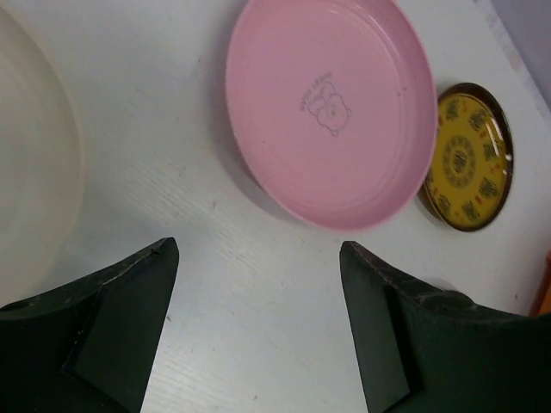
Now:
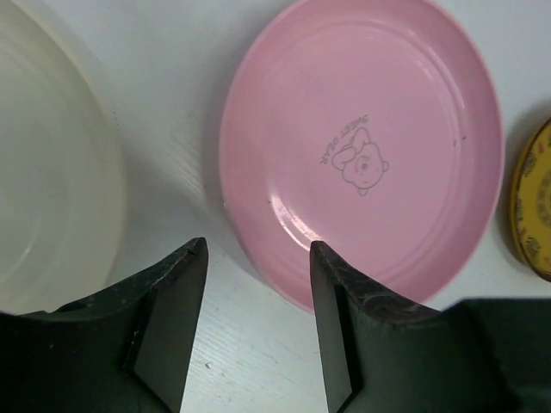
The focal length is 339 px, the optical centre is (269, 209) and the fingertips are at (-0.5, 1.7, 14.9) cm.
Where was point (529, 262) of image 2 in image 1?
[442, 216]
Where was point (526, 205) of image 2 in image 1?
[435, 168]
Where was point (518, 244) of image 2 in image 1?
[432, 201]
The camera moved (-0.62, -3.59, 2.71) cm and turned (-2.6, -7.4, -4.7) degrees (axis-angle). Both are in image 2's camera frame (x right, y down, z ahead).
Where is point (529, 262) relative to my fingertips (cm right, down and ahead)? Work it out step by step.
Match in image 1: (442, 216)
Lens distortion: small
Without the rotation = (442, 216) rotated by (2.6, 7.4, 4.7) degrees = (501, 218)
Disparity in y = 218 - 262 = -44 px
Pixels from centre = 218 - 209 = 9 px
Depth = (focal length * move down - pixels from centre * move ahead) / disparity = (339 * (-3.59) - 9 * 2.71) / (-44) = (-1217.01 - 24.39) / (-44) = -1241.4 / (-44) = 28.2 cm
Right of the camera ≈ 21.9 cm
Down from the camera ≈ 4.5 cm
From the fingertips = (right, down, depth) - fingertips = (21.9, 4.5, 28.2) - (-0.5, 1.7, 14.9) = (22.4, 2.8, 13.3) cm
Between the fingers? no
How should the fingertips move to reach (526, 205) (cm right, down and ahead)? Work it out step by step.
Match in image 1: (435, 168)
Lens distortion: small
Without the rotation = (435, 168) rotated by (2.6, 7.4, 4.7) degrees = (498, 165)
Disparity in y = 165 - 205 = -40 px
Pixels from centre = 165 - 209 = -44 px
Depth = (focal length * move down - pixels from centre * move ahead) / disparity = (339 * (-3.59) - (-44) * 2.71) / (-40) = (-1217.01 - (-119.24)) / (-40) = -1097.77 / (-40) = 27.4 cm
Right of the camera ≈ 21.1 cm
Down from the camera ≈ -0.4 cm
From the fingertips = (right, down, depth) - fingertips = (21.1, -0.4, 27.4) - (-0.5, 1.7, 14.9) = (21.6, -2.1, 12.5) cm
Between the fingers? no
